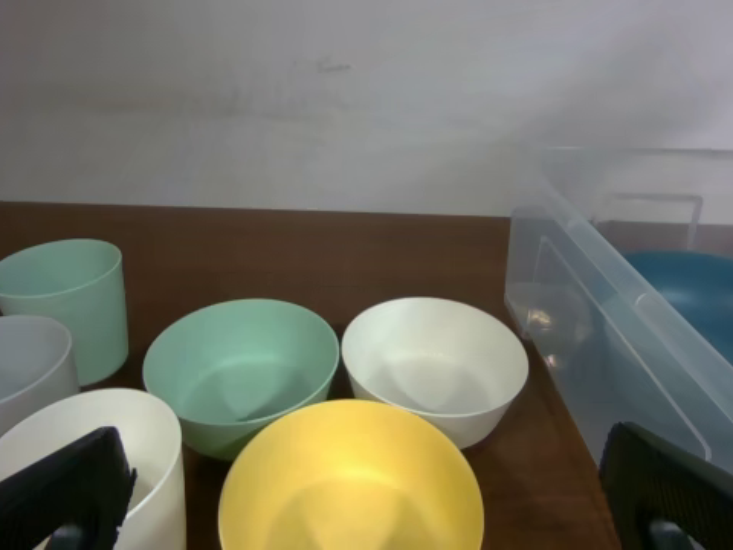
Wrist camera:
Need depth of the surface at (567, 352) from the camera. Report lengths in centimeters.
33.3
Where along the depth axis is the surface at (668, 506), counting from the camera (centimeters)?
7.6
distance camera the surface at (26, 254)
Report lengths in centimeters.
33.7
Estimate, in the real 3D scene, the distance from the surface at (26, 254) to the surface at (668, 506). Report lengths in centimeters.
38.5
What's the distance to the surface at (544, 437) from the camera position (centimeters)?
32.2
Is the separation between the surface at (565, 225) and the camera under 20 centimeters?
no
